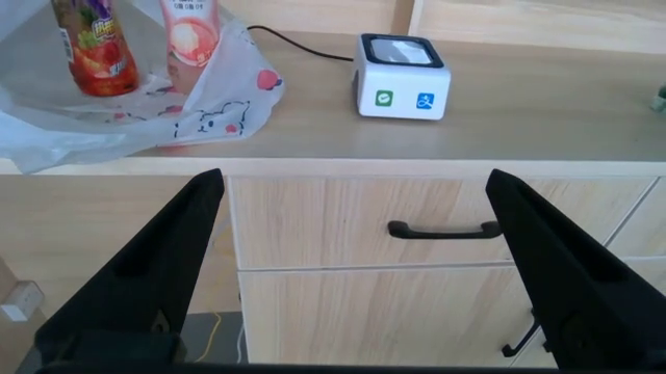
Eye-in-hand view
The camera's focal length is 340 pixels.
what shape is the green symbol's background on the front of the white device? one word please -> square
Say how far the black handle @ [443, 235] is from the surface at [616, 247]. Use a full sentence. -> A straight line from the black handle @ [443, 235] to the surface at [616, 247] would be 26.3cm long.
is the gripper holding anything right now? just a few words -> no, nothing
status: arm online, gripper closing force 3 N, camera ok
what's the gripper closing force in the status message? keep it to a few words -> 3 N
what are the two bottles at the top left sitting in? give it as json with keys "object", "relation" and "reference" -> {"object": "two bottles", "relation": "in", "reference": "plastic bag"}
